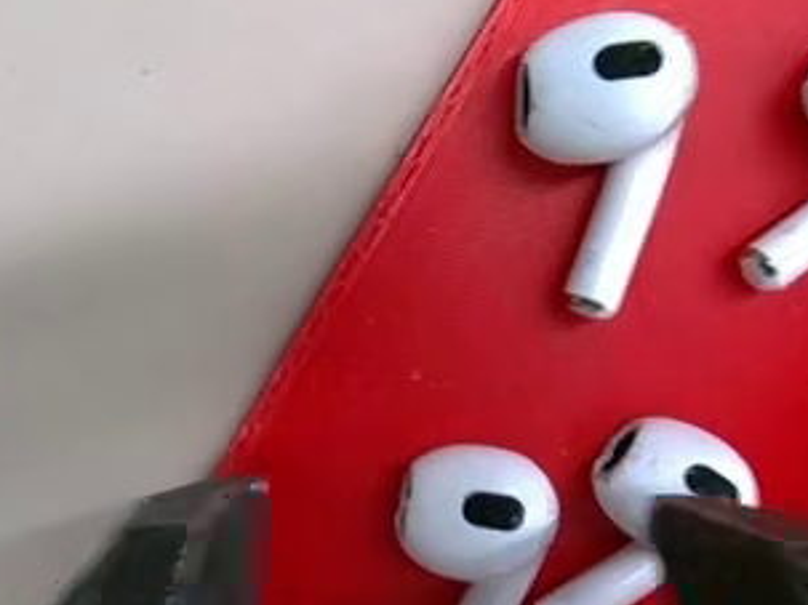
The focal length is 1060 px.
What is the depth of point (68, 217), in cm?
10.9
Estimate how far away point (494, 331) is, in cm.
11.8
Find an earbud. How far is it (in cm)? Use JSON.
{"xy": [604, 81], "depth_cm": 10.2}
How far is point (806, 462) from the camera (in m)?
0.129
